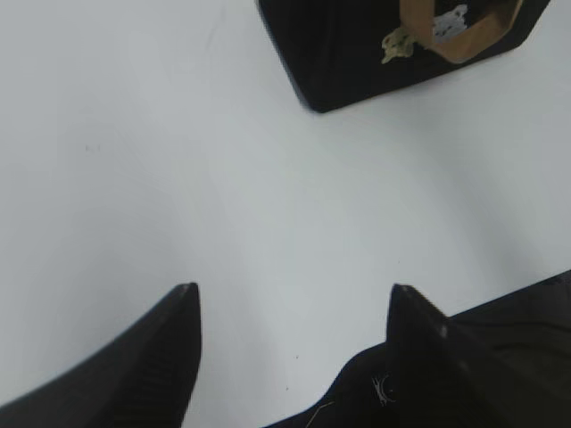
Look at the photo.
the point at (8, 115) z distance from camera:
36.8 cm
est. distance the point at (76, 245) to the point at (63, 205):
3.5 cm
farther from lens, the point at (194, 185) or the point at (281, 404):
the point at (194, 185)
the point at (483, 225) depth value:
36.8 cm
the point at (63, 205) depth:
34.6 cm
the point at (252, 373) depth (from camera):
31.5 cm
measured depth of the point at (76, 245):
33.6 cm
